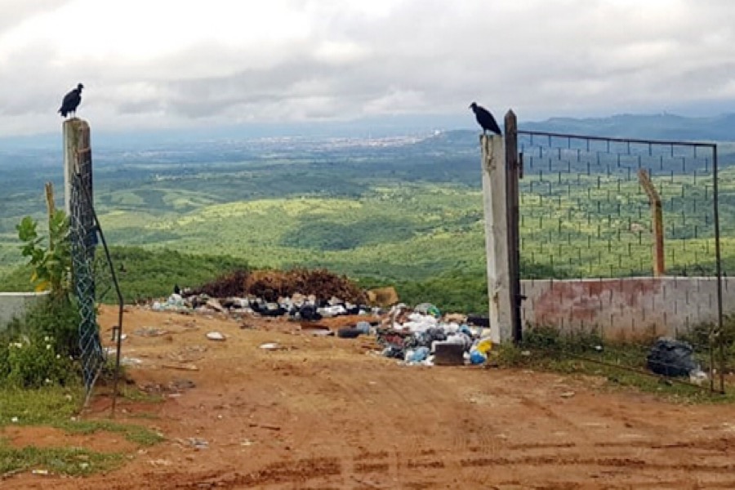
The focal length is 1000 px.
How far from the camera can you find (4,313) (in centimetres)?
994

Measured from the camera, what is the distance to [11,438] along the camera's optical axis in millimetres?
7039

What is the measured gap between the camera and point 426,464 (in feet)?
22.5

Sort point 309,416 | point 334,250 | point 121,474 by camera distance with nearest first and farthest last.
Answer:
point 121,474 < point 309,416 < point 334,250

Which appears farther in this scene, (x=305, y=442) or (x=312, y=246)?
(x=312, y=246)

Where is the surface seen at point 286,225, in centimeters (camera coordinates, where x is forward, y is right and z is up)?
(5728, -466, 110)

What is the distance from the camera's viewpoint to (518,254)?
35.4 feet

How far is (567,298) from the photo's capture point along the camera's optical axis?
11047mm

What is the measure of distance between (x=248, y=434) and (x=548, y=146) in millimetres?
5004

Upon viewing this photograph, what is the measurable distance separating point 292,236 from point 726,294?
42.8 m

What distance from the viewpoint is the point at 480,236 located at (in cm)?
4109

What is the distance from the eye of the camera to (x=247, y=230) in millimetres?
56438

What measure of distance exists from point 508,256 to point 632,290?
1.56m

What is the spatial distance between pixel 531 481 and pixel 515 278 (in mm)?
4535

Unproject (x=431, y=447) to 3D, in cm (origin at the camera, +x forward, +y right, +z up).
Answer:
(729, 47, -148)

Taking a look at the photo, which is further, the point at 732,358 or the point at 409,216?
the point at 409,216

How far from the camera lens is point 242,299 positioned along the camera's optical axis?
16562mm

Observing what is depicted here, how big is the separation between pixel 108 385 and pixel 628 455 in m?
4.60

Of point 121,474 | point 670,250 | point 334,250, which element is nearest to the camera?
point 121,474

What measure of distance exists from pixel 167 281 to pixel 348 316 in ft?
19.8

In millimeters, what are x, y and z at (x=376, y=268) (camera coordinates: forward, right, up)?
(35188, 331, -820)

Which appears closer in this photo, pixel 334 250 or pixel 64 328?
pixel 64 328

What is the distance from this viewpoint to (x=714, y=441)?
7.39 metres
